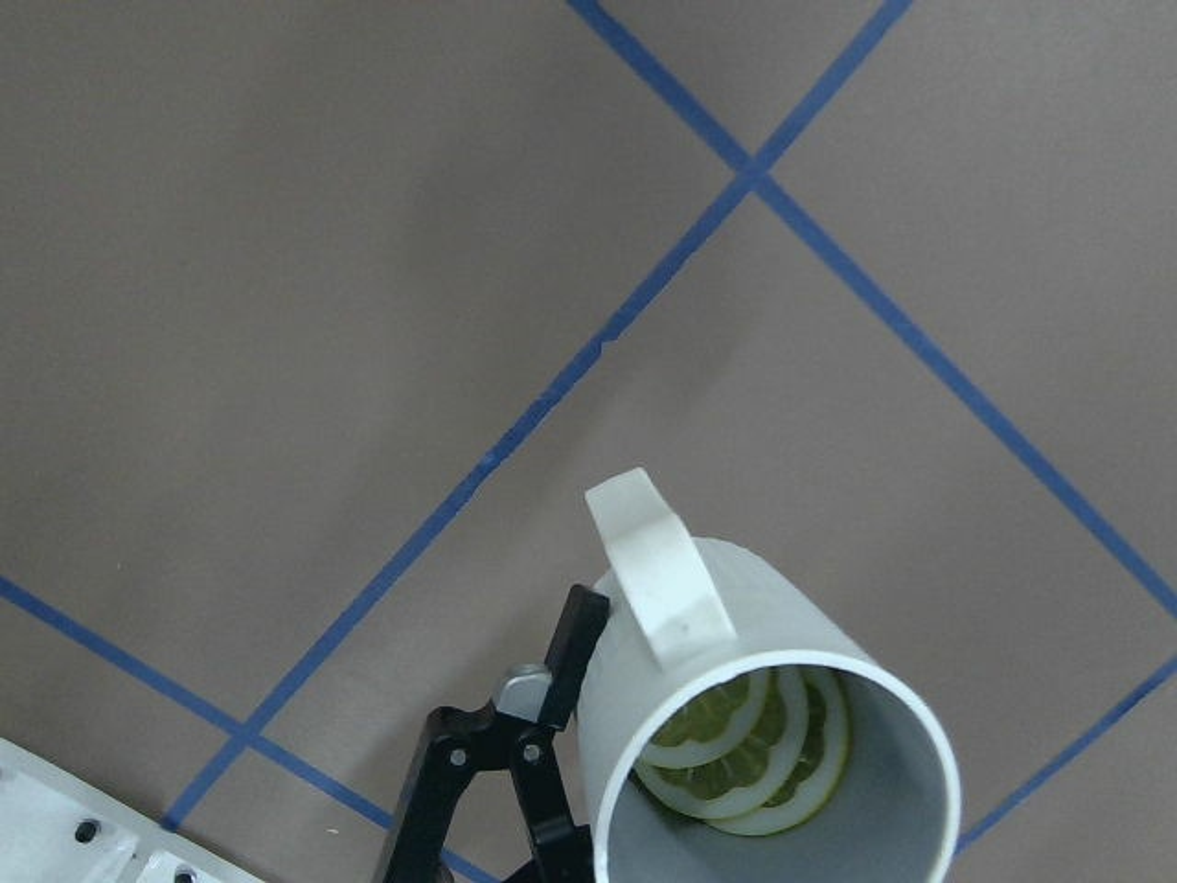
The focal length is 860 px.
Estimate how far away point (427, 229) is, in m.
0.408
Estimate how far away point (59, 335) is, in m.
0.407
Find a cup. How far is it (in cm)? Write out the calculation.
Location: (705, 615)
Edges: (587, 676), (892, 676)
Size in the image = 892 − 587 = 305 px
True size ≈ 8.1 cm
Depth = focal length × true size / size in the image = 860 × 8.1 / 305 = 22.8 cm
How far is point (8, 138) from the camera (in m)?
0.379
